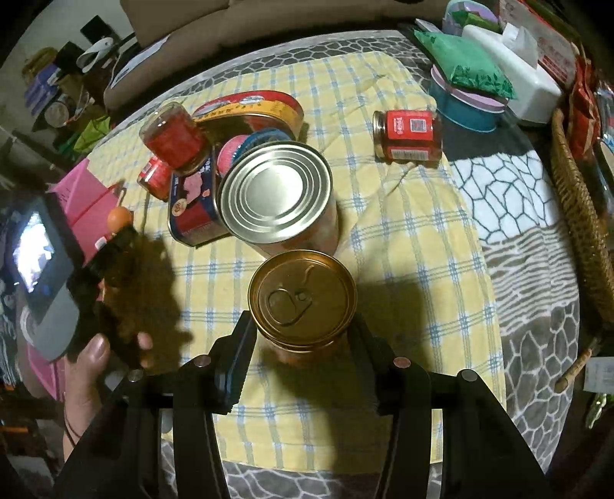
(1) What would you say the width of the gold-lidded can near (303, 296) is?
Solution: 0.048 metres
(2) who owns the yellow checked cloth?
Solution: i can't tell who owns it from a photo.
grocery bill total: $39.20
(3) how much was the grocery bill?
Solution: $39.20
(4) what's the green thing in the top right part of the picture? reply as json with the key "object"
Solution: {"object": "shiny green plastic packet"}
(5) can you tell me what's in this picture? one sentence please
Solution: a black gripper is reaching around a can on a table with a yellow checked cloth, with more cans and jars nearby and a hand holding a device on the left.
